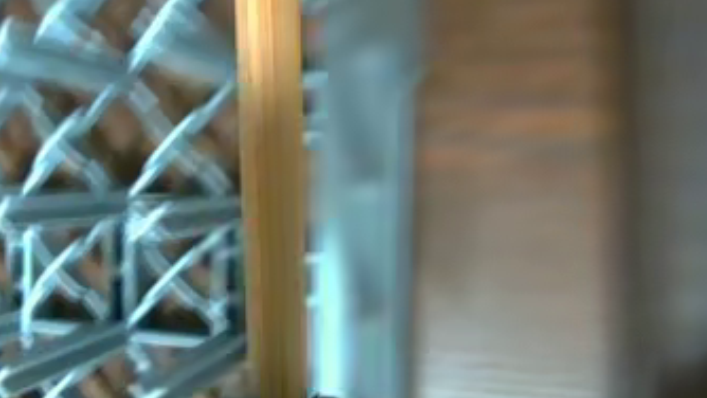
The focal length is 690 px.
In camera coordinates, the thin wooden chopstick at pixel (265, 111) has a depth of 82 millimeters.
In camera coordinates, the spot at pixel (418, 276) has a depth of 270 millimeters.
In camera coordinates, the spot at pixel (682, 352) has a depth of 252 millimeters.
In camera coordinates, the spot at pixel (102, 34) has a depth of 286 millimeters.
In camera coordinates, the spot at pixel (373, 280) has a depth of 207 millimeters.
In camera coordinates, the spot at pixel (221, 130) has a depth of 273 millimeters.
